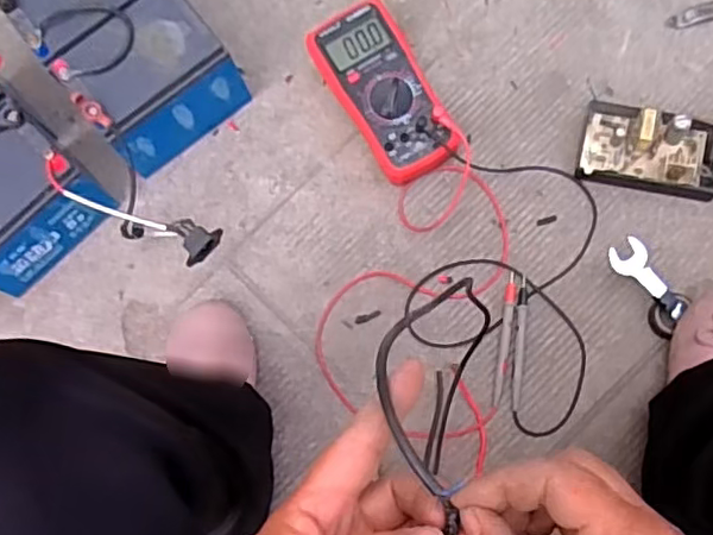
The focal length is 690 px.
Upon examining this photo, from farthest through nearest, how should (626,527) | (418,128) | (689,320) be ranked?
1. (418,128)
2. (689,320)
3. (626,527)

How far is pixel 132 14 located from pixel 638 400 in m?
0.636

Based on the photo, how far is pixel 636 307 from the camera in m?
0.699

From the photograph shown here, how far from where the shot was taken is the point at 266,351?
29.12 inches

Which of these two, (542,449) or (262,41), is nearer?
(542,449)

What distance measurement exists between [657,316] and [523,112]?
10.61 inches

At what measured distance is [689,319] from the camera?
645mm

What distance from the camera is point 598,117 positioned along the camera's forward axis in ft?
2.473

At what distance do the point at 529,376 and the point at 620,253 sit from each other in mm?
152

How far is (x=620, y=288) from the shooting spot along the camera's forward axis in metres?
0.708

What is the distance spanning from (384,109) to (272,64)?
162 mm

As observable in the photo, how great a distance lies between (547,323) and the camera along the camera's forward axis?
707 millimetres

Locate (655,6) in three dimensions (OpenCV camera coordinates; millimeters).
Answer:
(337, -283, 799)

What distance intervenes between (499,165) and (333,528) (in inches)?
22.28

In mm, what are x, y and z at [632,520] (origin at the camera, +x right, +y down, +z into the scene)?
(99, 90, 228)

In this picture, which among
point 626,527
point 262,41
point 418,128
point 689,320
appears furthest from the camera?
point 262,41

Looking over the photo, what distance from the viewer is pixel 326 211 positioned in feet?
2.563

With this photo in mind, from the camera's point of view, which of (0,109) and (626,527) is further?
(0,109)

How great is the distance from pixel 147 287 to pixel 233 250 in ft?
0.329

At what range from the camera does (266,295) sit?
757 millimetres

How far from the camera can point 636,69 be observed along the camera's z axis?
78.1 centimetres

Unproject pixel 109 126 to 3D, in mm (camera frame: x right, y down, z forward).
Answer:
(-233, -127, 728)

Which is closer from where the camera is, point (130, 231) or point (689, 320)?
point (689, 320)
